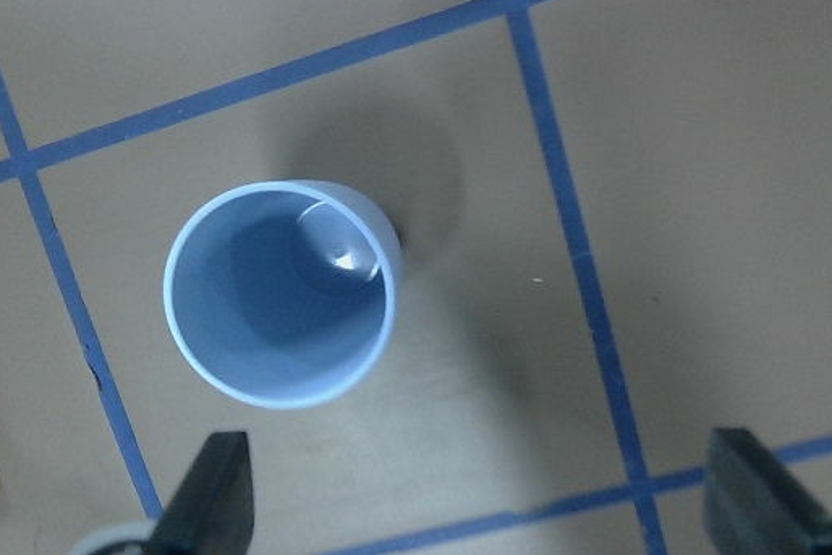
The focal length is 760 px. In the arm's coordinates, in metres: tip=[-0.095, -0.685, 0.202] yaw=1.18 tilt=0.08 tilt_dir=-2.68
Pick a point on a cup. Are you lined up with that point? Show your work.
Cup: at (282, 272)
Where the gripper would land: (484, 281)
Offset right in the picture ≈ -0.091 m
Offset up in the picture ≈ 0.007 m
Picture right, in the arm's axes = (cos(yaw), sin(yaw)) = (cos(1.18), sin(1.18)) = (0.381, 0.925)
Picture up, in the arm's axes = (-sin(yaw), cos(yaw)) = (-0.925, 0.381)
Move = offset right × picture right + offset up × picture up = -0.091 × (0.381, 0.925) + 0.007 × (-0.925, 0.381) = (-0.041, -0.082) m
Target = tip + move = (-0.095, -0.685) + (-0.041, -0.082) = (-0.136, -0.767) m
Length of the move = √((-0.041)² + (-0.082)²) = 0.092 m
Lined up (within 0.02 m)? 0.092 ≥ 0.02, so no
